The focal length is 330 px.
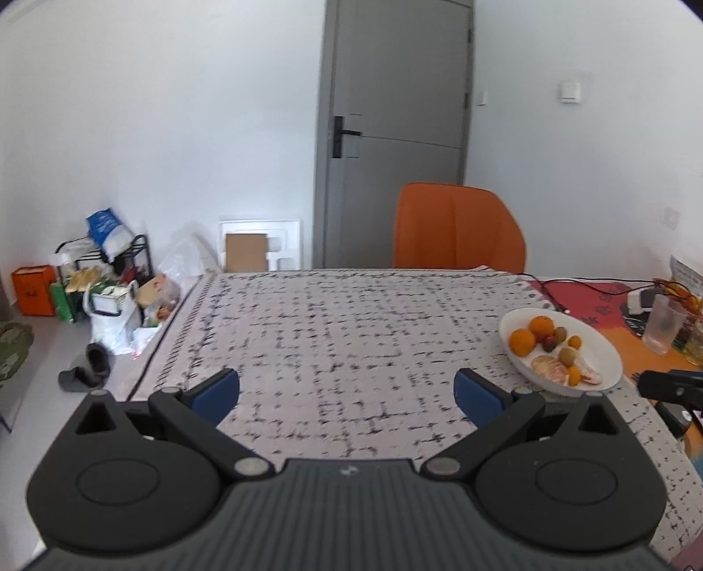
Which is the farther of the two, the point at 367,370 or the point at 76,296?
the point at 76,296

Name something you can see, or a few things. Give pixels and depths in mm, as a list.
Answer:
- orange chair [457,233]: 960 mm

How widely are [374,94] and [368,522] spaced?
6.119 feet

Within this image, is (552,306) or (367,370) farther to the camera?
(552,306)

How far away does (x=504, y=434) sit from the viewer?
0.07 m

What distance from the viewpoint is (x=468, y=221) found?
0.96m

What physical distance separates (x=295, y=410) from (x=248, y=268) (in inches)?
61.82

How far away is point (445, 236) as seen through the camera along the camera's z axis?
935 millimetres

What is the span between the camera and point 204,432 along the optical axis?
2.69 inches

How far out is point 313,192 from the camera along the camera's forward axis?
1731mm

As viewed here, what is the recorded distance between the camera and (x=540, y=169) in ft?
3.78

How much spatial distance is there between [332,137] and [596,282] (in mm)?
1427

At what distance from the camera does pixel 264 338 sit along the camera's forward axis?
426 mm

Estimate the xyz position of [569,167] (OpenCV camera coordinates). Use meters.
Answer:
(0.846, -0.483, 0.978)

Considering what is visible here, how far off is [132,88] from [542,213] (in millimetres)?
2209

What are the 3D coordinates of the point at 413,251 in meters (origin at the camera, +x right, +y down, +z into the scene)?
(0.172, -0.112, 0.853)

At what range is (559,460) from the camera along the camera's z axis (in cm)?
5.3
